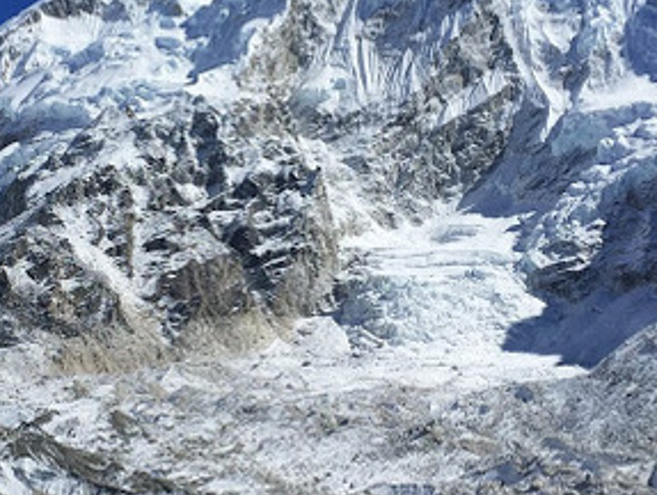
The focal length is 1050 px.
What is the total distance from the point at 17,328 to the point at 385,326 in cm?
2598

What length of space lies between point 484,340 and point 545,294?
8.60 metres

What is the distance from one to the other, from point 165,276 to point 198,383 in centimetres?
2156

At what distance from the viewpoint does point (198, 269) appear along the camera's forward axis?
7807 cm

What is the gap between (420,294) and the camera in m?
78.8

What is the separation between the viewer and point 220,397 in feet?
174

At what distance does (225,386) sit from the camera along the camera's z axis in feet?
189

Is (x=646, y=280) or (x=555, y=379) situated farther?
(x=646, y=280)

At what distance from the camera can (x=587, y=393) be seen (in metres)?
54.1

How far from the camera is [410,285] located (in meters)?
79.6

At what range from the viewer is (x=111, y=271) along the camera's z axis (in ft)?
250

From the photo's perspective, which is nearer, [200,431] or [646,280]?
[200,431]

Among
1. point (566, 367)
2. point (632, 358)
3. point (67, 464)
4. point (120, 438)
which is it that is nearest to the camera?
point (67, 464)

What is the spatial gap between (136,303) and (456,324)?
22.9 m

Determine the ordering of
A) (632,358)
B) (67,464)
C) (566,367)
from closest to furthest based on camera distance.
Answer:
1. (67,464)
2. (632,358)
3. (566,367)

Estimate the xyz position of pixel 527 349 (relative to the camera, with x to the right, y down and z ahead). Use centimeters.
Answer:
(1342, 693, 7352)

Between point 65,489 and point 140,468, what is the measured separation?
1035 centimetres

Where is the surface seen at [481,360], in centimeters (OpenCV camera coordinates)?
(986, 737, 6997)

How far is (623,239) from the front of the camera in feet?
270

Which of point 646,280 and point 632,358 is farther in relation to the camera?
point 646,280

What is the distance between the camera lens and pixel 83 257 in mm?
74889

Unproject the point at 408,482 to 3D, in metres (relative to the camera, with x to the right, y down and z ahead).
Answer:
(2.80, 8.36, 38.10)

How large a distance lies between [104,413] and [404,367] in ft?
75.9
